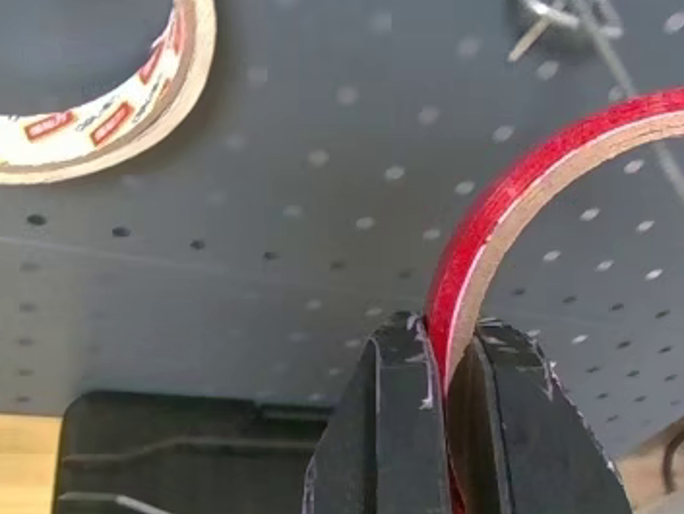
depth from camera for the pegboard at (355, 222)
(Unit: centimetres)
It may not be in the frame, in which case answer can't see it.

25.2 cm.

